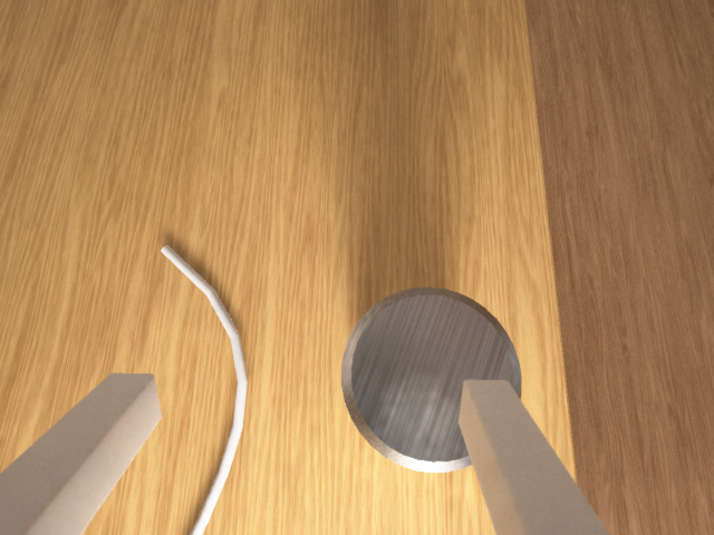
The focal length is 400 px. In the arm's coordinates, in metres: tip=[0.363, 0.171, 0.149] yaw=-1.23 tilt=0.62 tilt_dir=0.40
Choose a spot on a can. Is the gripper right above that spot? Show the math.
Can: pixel (422, 373)
Where the gripper would land if lowered vertically: (354, 386)
Offset right in the image ≈ 0.030 m
Offset up in the image ≈ 0.006 m
Image right, in the arm's axes = (cos(yaw), sin(yaw)) = (cos(-1.23), sin(-1.23)) = (0.334, -0.942)
Image up, in the arm's axes = (-sin(yaw), cos(yaw)) = (0.942, 0.334)
Move = offset right * image right + offset up * image up = 0.030 * (0.334, -0.942) + 0.006 * (0.942, 0.334) = (0.016, -0.026) m
Goal = tip + move = (0.363, 0.171) + (0.016, -0.026) = (0.379, 0.145) m
Distance to move = sqrt(0.016^2 + (-0.026)^2) = 0.031 m
Lined up (within 0.02 m)? 0.031 >= 0.02, so no
